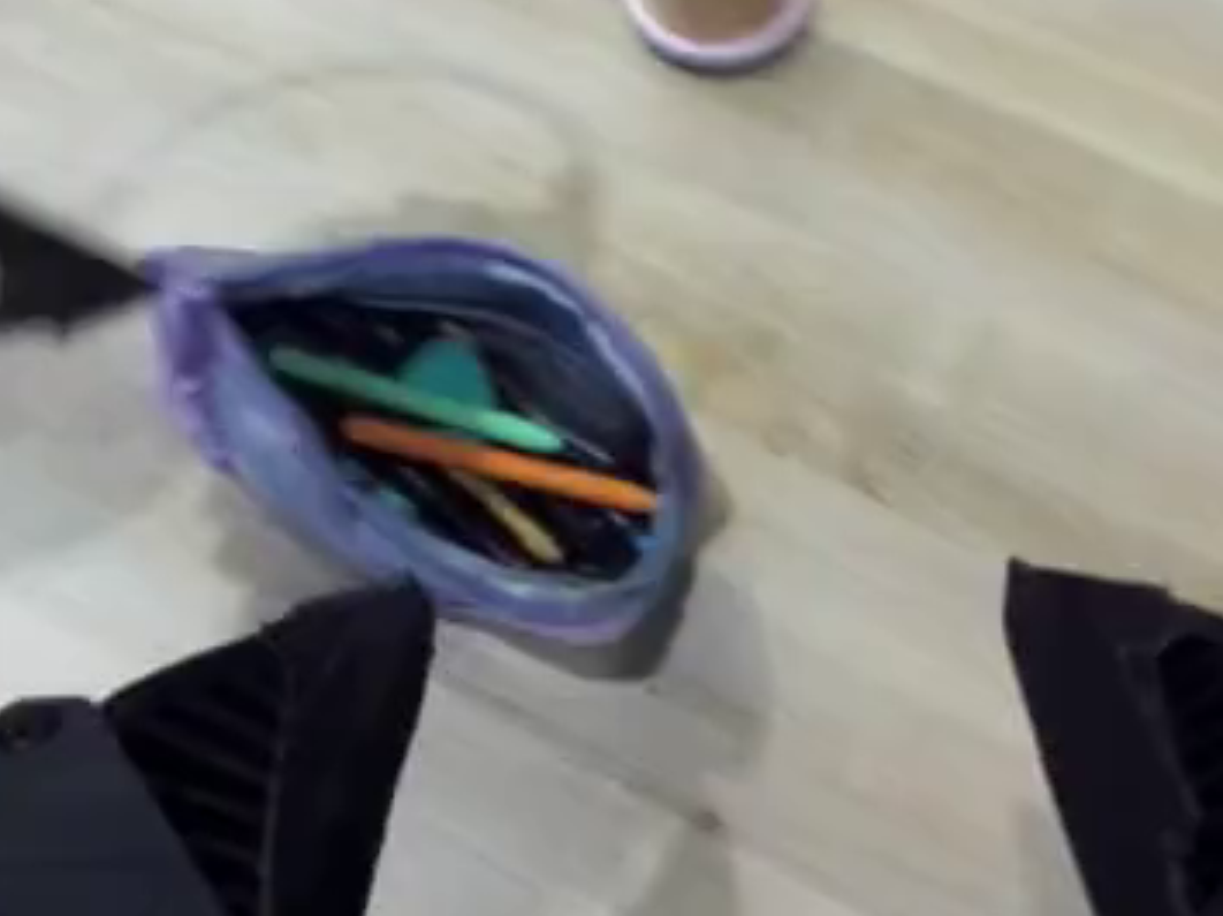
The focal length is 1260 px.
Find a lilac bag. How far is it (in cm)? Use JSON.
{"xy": [250, 430], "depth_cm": 39.7}
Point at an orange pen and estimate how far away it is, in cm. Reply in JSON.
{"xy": [371, 433], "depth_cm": 44.4}
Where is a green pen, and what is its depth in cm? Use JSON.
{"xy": [309, 368], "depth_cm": 45.2}
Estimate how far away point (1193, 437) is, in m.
0.486
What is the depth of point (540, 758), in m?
0.450
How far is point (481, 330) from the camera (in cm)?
45.7
